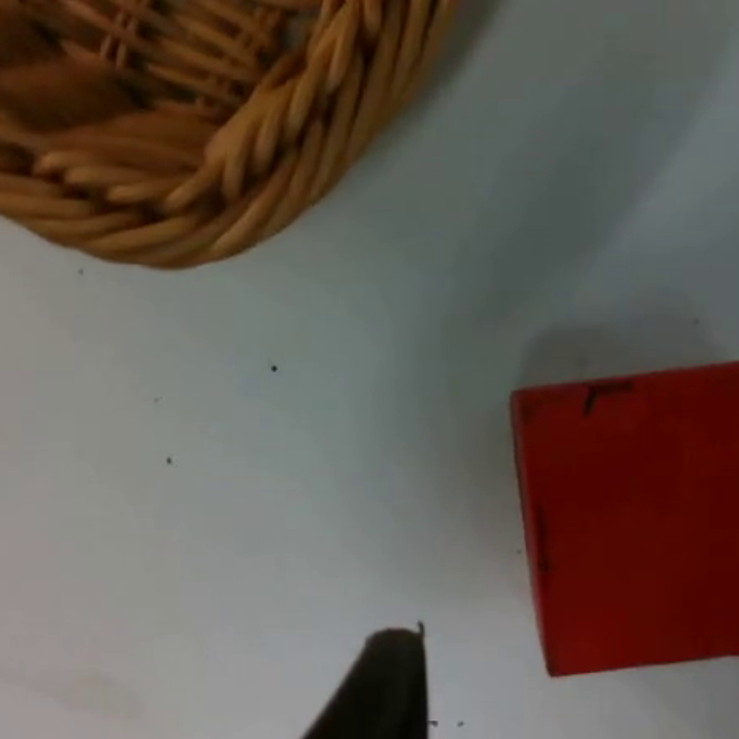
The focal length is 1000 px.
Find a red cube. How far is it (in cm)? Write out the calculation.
Position in the image: (678, 511)
Endpoints: (657, 370), (695, 660)
Size in the image = √((695 - 657)² + (660 - 370)²) = 292 px
Physical size ≈ 4.8 cm
Distance from the camera = focal length · physical size / size in the image = 1000 · 4.8 / 292 = 16.4 cm
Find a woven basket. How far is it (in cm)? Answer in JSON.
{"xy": [190, 147], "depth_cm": 17.8}
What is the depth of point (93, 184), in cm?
15.5
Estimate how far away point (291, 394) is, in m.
0.217
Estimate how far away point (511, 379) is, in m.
0.217
